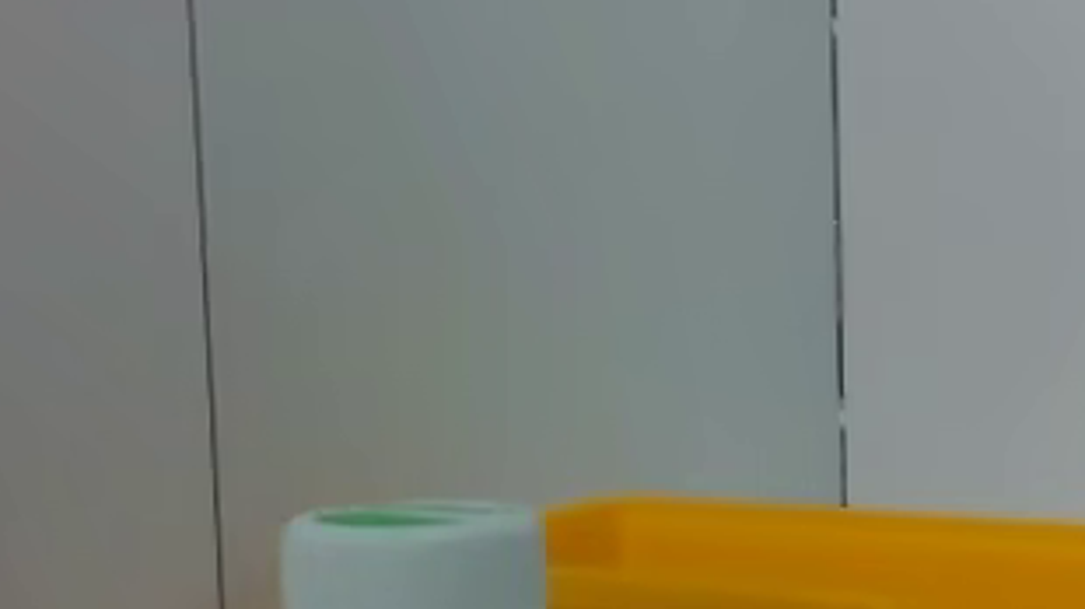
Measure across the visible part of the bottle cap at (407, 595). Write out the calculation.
Actual size ~ 3.0 cm
Edges: (285, 595), (544, 595)
Size in pixels = 544 - 285 = 259 px
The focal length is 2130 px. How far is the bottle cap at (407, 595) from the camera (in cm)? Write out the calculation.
Depth = focal length * actual size / size in pixels = 2130 * 3.0 / 259 = 24.7 cm
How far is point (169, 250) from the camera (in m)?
0.654
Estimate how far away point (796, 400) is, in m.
0.942
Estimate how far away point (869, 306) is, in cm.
96.0
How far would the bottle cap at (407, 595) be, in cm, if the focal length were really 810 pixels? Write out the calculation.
Depth = focal length * actual size / size in pixels = 810 * 3.0 / 259 = 9.4 cm
